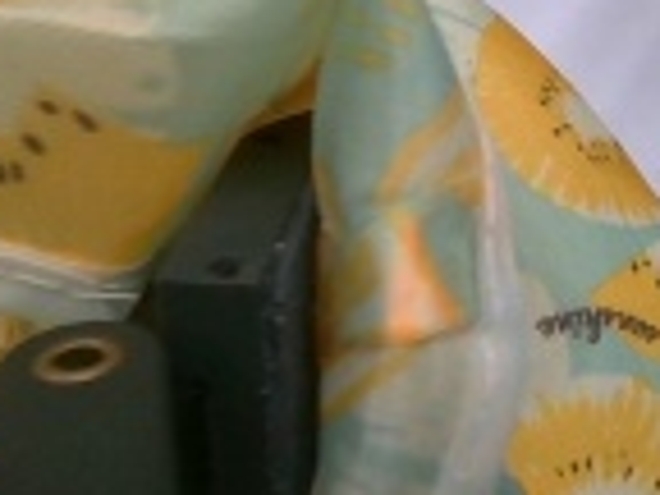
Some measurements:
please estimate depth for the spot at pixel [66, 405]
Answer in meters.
Roughly 0.071 m

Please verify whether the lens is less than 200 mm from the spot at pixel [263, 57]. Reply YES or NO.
YES

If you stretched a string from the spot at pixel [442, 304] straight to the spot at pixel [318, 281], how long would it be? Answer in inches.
Roughly 0.5 in

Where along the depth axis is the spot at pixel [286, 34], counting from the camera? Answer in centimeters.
Roughly 9.1 cm

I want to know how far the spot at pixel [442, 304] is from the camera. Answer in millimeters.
Roughly 85 mm

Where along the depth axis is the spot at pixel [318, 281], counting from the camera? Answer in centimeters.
Roughly 9.1 cm

